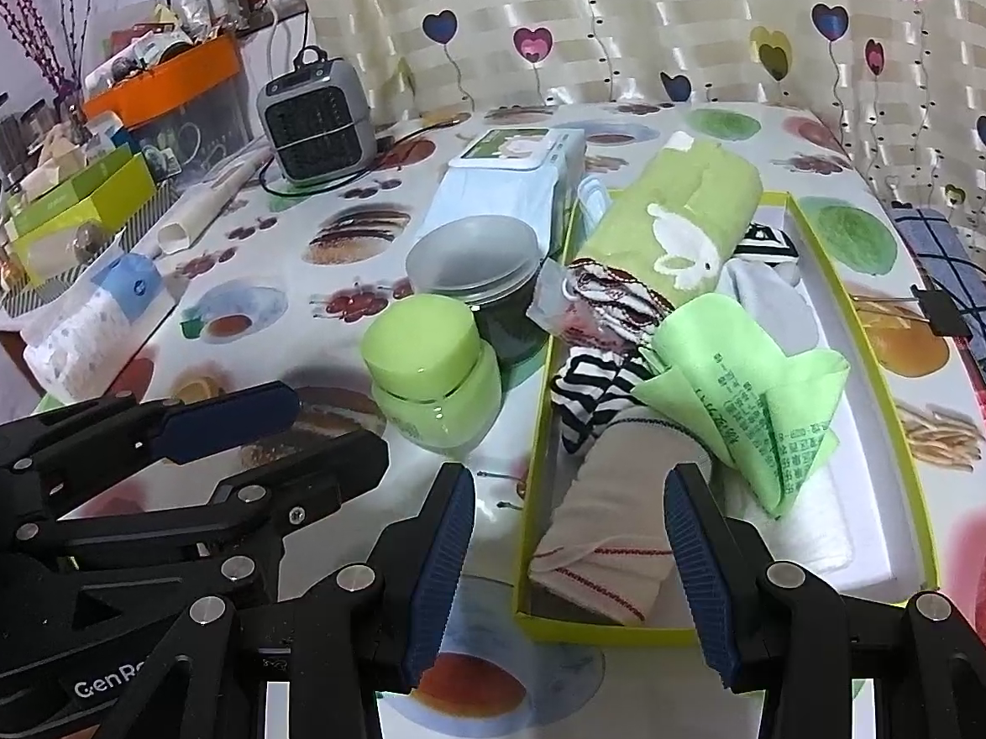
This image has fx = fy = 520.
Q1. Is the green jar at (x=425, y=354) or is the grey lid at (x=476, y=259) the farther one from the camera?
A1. The more distant is the grey lid.

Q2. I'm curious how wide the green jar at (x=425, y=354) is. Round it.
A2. About 6 cm.

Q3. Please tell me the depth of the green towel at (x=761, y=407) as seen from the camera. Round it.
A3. 18 cm from the camera.

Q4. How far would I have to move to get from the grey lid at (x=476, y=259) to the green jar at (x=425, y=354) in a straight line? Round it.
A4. It's about 7 cm.

